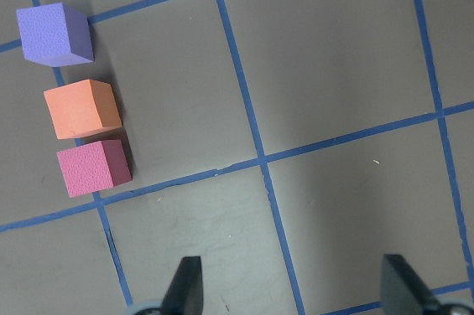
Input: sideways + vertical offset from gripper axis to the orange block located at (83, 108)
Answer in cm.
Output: It's 24.1 cm left and 5.1 cm up in the gripper's frame.
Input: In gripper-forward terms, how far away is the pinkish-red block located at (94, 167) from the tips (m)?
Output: Estimated 0.328 m.
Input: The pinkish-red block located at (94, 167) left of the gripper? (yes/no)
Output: Yes
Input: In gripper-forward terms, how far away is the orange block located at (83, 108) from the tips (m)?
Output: Approx. 0.333 m.
